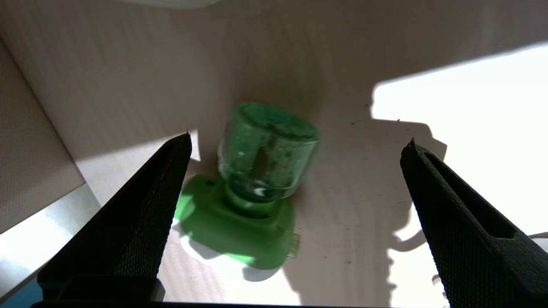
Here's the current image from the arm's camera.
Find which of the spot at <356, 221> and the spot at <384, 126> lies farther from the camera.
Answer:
The spot at <356, 221>
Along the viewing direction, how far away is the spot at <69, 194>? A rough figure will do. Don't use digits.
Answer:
Twenty centimetres
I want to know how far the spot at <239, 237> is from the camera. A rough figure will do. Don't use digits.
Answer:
Thirteen centimetres
